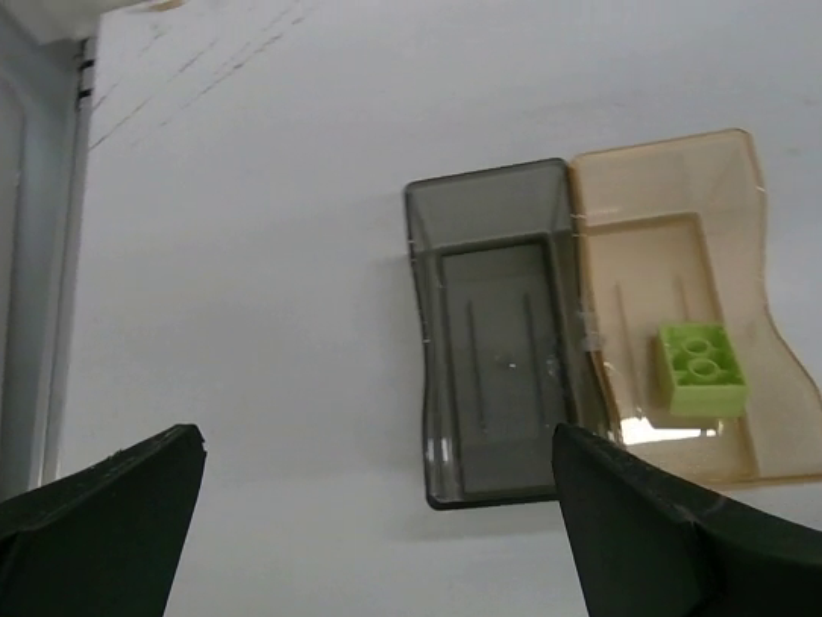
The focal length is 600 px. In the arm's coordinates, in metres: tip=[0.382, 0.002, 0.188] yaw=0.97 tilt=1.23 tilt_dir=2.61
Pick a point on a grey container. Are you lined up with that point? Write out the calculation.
Grey container: pixel (510, 375)
Where the gripper would land, going straight down: (450, 510)
Offset right in the picture ≈ 0.036 m
Offset up in the picture ≈ 0.071 m
Picture right, in the arm's axes = (cos(yaw), sin(yaw)) = (cos(0.97), sin(0.97)) = (0.565, 0.825)
Picture up, in the arm's axes = (-sin(yaw), cos(yaw)) = (-0.825, 0.565)
Move = offset right · picture right + offset up · picture up = 0.036 · (0.565, 0.825) + 0.071 · (-0.825, 0.565) = (-0.038, 0.070) m
New position = tip + move = (0.382, 0.002) + (-0.038, 0.070) = (0.344, 0.072) m
Distance to move = √((-0.038)² + 0.070²) = 0.080 m
Lined up (within 0.02 m)? 0.080 ≥ 0.02, so no
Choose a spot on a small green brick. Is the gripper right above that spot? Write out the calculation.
Small green brick: pixel (699, 372)
Where the gripper would land, going straight down: (450, 510)
Offset right in the picture ≈ 0.128 m
Offset up in the picture ≈ 0.060 m
Picture right, in the arm's axes = (cos(yaw), sin(yaw)) = (cos(0.97), sin(0.97)) = (0.565, 0.825)
Picture up, in the arm's axes = (-sin(yaw), cos(yaw)) = (-0.825, 0.565)
Move = offset right · picture right + offset up · picture up = 0.128 · (0.565, 0.825) + 0.060 · (-0.825, 0.565) = (0.023, 0.139) m
New position = tip + move = (0.382, 0.002) + (0.023, 0.139) = (0.405, 0.141) m
Distance to move = √(0.023² + 0.139²) = 0.141 m
Lined up (within 0.02 m)? 0.141 ≥ 0.02, so no
